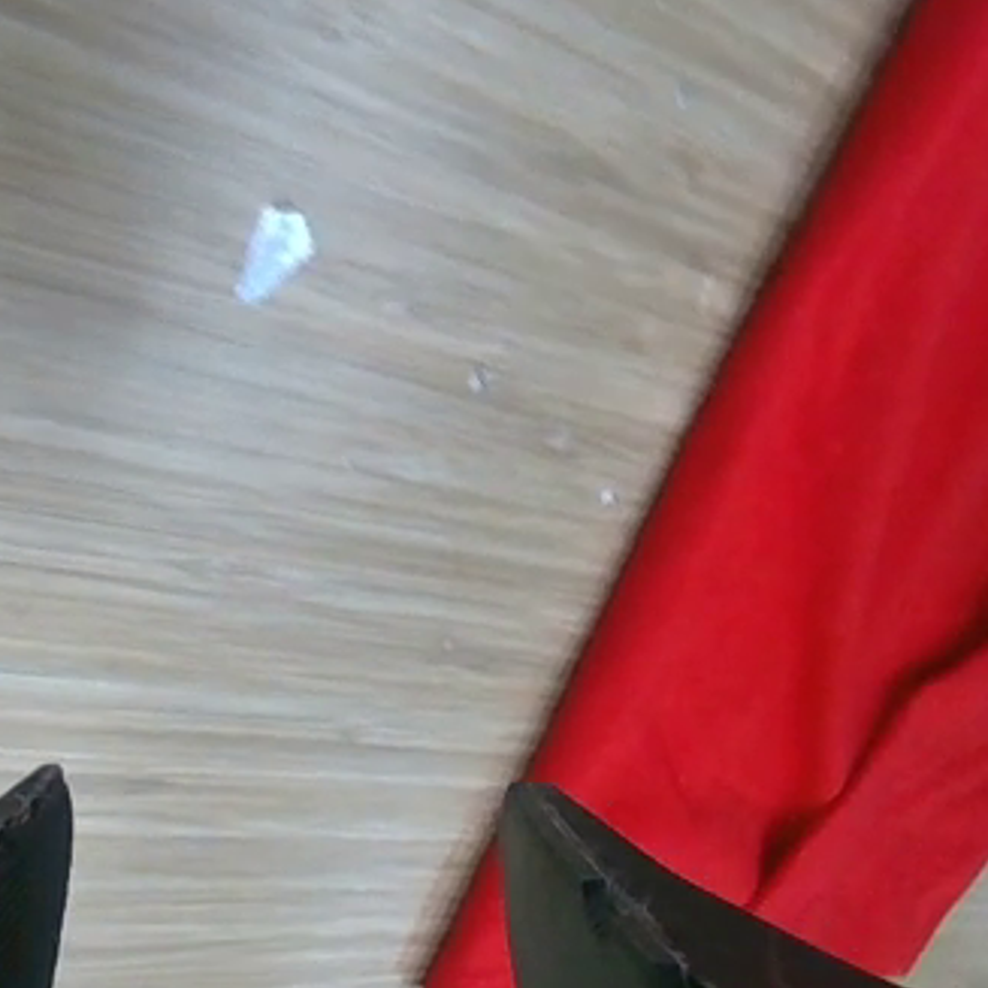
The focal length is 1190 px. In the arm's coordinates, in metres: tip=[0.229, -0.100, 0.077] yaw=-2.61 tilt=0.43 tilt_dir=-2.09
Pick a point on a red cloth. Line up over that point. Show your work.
Red cloth: pixel (977, 469)
Where the gripper would land: (143, 514)
Gap right in the image ≈ 0.195 m
Gap up in the image ≈ -0.030 m (measured in the arm's xy plane; from this camera angle, the point appears above the landing spot)
Image right, in the arm's axes = (cos(yaw), sin(yaw)) = (cos(-2.61), sin(-2.61)) = (-0.862, -0.507)
Image up, in the arm's axes = (-sin(yaw), cos(yaw)) = (0.507, -0.862)
Move = gap right · image right + gap up · image up = 0.195 · (-0.862, -0.507) + (-0.030) · (0.507, -0.862) = (-0.183, -0.073) m
Target = tip + move = (0.229, -0.100) + (-0.183, -0.073) = (0.046, -0.173) m
Distance to move = √((-0.183)² + (-0.073)²) = 0.197 m
Lined up to begin with (within 0.02 m)? 0.197 ≥ 0.02, so no
